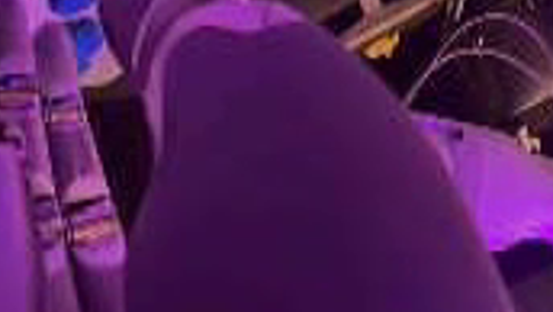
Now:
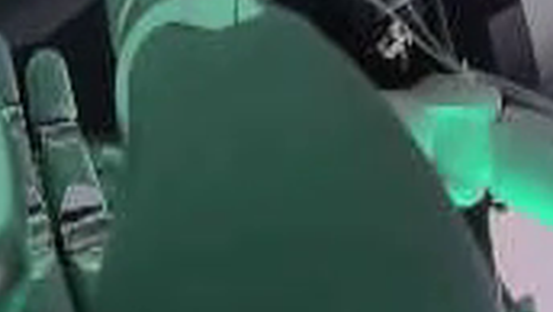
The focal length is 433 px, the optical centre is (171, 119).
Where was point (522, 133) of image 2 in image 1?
out of view
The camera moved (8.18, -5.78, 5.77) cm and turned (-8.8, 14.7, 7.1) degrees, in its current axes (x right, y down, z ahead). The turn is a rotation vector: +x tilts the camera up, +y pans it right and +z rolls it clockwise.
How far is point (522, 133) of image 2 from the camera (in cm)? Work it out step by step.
Match in image 1: out of view, so can't triangulate
Depth by eye ≈ 38.0 cm
